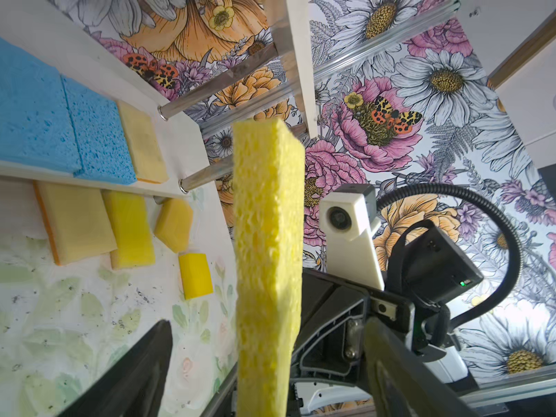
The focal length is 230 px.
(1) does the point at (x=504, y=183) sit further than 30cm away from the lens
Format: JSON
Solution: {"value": true}
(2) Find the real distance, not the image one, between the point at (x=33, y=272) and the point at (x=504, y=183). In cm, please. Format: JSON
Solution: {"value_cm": 106.0}
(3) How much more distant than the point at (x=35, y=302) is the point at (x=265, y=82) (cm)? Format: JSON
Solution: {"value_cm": 57.8}
